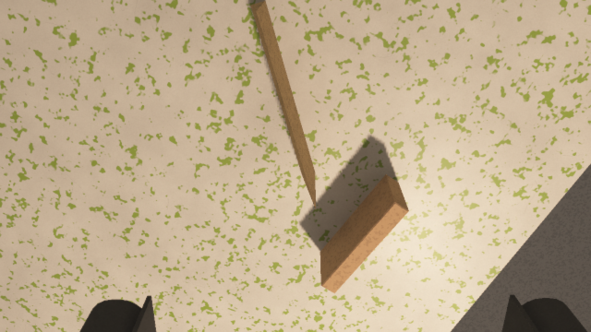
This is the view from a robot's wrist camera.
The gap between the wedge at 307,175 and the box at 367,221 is 4.7 centimeters.
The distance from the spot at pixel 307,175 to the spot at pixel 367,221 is 6.7 centimeters.
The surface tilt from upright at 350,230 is 0 degrees.
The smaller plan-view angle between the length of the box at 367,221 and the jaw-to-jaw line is 56 degrees.
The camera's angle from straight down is 24 degrees.
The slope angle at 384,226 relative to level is 0 degrees.
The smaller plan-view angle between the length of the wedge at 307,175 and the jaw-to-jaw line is 74 degrees.
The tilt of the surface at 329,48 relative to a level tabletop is 0 degrees.
